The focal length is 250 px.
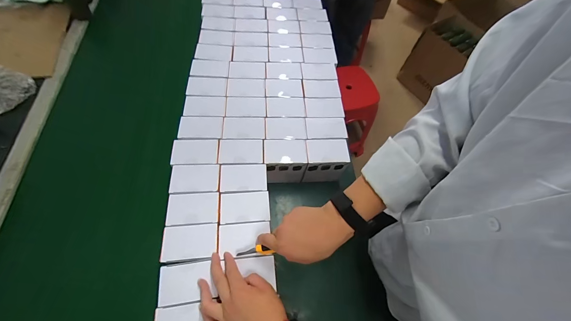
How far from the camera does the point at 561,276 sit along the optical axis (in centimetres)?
17.3

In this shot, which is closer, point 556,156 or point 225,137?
point 556,156

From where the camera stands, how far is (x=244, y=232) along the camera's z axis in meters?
0.476

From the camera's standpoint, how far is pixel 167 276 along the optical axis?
1.422 ft

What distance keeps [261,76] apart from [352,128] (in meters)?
0.905

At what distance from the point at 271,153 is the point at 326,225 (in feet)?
0.803

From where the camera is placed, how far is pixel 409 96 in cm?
182.1

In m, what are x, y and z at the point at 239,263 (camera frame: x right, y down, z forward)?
(-0.083, 0.187, 0.448)

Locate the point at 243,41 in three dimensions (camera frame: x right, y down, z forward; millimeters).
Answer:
(-121, -346, 724)

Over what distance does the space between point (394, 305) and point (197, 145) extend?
505 millimetres

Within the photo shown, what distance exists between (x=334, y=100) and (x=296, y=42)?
22.9 cm

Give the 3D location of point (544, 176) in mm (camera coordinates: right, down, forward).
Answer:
(201, 13, 193)

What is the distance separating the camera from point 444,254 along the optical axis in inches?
11.39

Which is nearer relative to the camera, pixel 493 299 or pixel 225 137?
pixel 493 299

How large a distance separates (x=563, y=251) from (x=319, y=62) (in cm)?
65.3

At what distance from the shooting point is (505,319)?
0.716 feet

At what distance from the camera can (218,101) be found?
619mm

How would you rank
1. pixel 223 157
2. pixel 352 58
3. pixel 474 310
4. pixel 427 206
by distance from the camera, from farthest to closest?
pixel 352 58 > pixel 223 157 > pixel 427 206 > pixel 474 310

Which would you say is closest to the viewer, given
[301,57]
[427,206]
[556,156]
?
[556,156]

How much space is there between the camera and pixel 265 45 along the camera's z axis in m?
0.729

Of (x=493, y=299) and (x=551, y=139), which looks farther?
(x=493, y=299)

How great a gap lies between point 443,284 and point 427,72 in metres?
1.898

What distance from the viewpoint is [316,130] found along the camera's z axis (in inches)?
23.67
